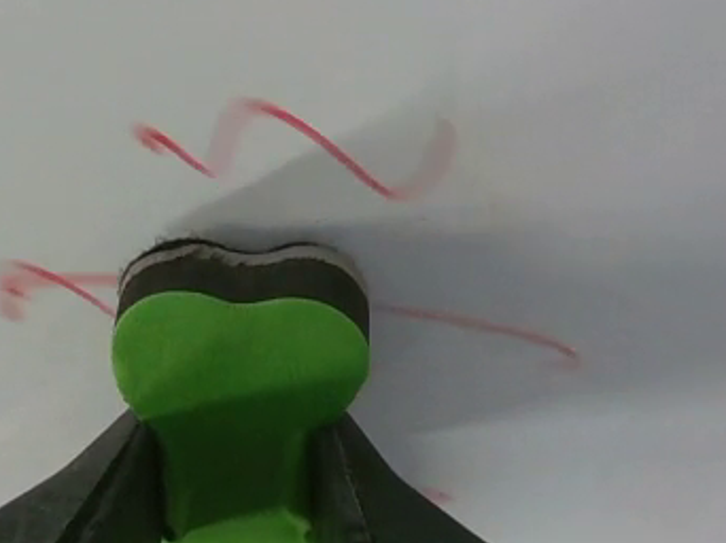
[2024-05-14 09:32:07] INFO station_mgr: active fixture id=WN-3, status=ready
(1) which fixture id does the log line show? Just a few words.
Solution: Fixture id WN-3
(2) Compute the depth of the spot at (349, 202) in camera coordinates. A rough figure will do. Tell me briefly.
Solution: Depth: 12 cm.
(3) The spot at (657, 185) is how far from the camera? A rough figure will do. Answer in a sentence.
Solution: The depth is 12 cm.
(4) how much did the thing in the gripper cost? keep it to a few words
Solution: Can't tell from a photo
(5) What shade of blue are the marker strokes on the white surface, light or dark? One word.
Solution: Red
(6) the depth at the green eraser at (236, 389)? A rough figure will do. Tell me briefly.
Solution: Roughly 12 cm.
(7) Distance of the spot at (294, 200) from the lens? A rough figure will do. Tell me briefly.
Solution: Estimated at 12 cm.
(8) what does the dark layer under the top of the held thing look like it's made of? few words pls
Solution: Looks like felt or foam
